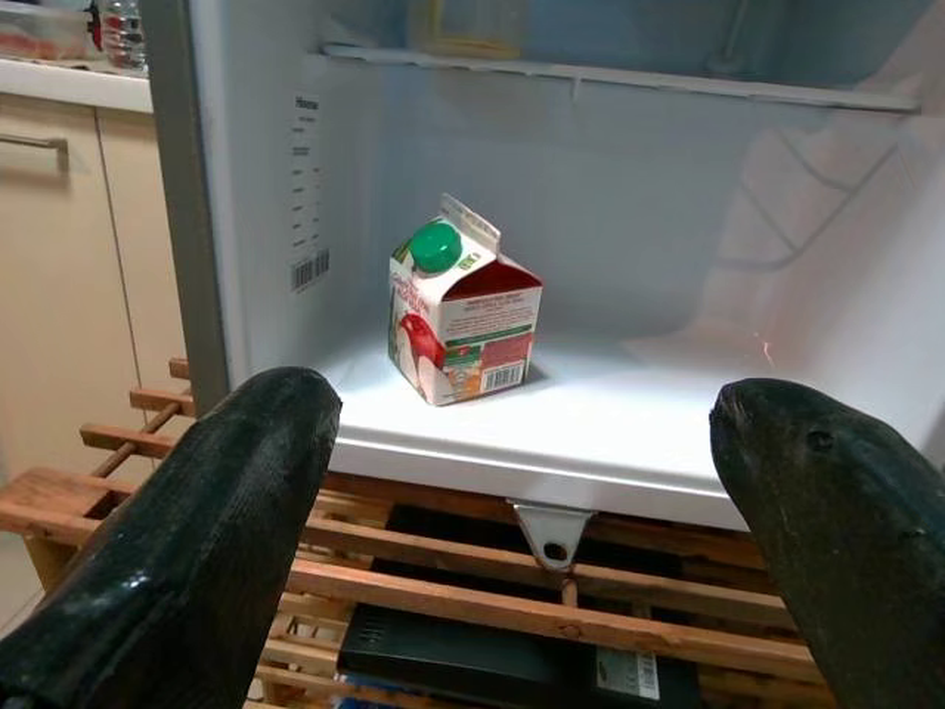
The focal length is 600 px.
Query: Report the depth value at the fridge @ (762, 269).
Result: 45.4 centimeters.
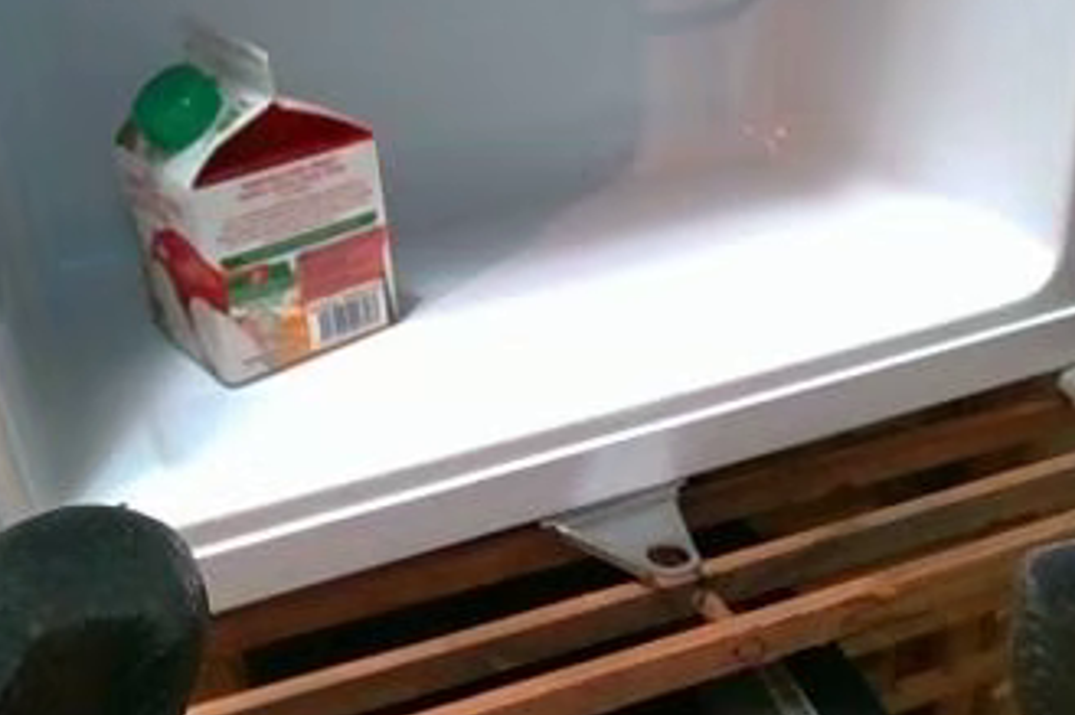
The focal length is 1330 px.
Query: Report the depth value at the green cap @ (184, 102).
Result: 42.0 centimeters.
